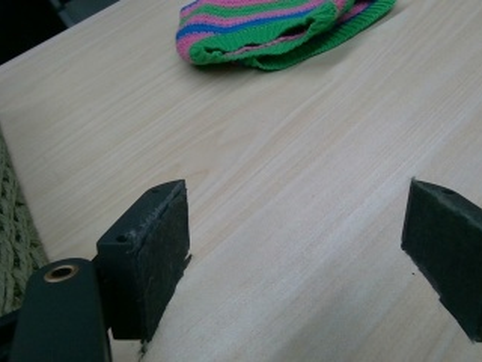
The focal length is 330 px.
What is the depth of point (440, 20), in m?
0.26
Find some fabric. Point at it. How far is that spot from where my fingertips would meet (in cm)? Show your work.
Where the fingertips would meet: at (296, 202), depth ≈ 11.4 cm
Fabric: at (264, 33), depth ≈ 27.2 cm
Ahead = object depth - fingertip depth = 27.2 - 11.4 = 15.8 cm
Right of the fingertips ≈ -1.3 cm
Down from the fingertips ≈ -13.0 cm
Straight-line distance = √(ahead² + right² + down²) = √(15.8² + (-1.3)² + (-13.0)²) = 20.5 cm
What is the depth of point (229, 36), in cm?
27.7
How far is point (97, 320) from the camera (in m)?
0.05
